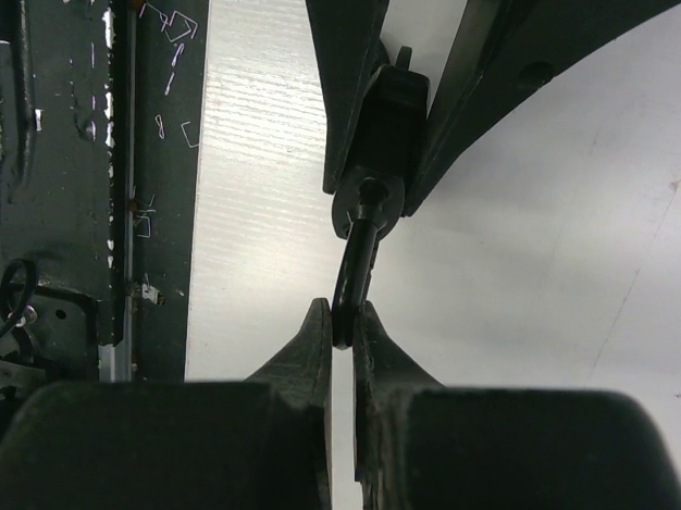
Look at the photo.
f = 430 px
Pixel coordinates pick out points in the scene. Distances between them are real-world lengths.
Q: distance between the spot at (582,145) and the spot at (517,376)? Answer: 5.3 inches.
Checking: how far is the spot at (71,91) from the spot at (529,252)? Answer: 9.7 inches.
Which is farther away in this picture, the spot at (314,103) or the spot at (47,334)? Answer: The spot at (47,334).
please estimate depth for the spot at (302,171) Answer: 8.6 inches.
